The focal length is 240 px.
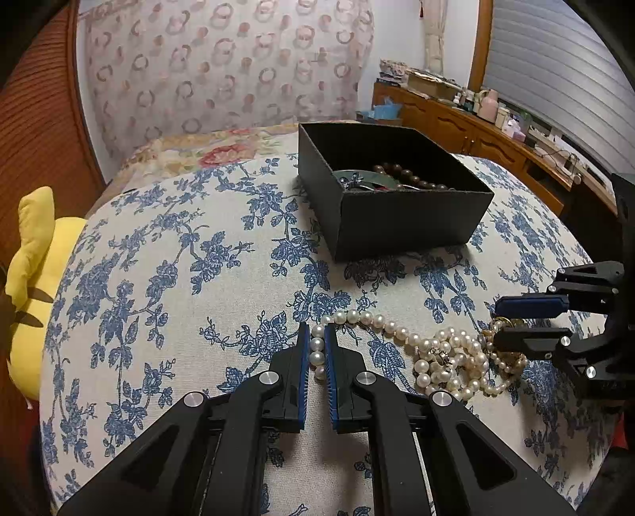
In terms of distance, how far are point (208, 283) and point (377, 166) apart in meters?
0.197

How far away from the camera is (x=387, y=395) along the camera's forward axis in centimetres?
6.8

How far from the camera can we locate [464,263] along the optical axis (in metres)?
0.173

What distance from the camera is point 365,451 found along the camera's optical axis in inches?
3.61

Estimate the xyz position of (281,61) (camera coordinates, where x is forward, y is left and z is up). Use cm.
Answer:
(135.9, 27.7, 161.2)

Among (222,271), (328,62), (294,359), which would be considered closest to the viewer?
(294,359)

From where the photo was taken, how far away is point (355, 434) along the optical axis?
9.7cm

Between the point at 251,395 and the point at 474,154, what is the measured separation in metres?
1.612

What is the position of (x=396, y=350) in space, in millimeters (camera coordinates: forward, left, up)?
(127, -44, -45)

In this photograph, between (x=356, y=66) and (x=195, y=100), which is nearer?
(x=195, y=100)

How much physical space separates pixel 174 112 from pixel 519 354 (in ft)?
7.067

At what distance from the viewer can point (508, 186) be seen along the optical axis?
0.294m

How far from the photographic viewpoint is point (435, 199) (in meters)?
0.136

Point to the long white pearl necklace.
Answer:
(397,337)

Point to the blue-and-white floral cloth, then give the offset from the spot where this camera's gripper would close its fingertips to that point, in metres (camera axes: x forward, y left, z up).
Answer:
[179,278], offset (0.019, 0.095, 0.029)

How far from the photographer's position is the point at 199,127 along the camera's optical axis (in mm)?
1537

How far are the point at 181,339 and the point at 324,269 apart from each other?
10.1cm

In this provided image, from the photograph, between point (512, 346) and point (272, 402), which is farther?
point (512, 346)

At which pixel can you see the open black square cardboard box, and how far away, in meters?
(397, 214), 0.140 meters

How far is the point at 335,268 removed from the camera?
16.2 centimetres
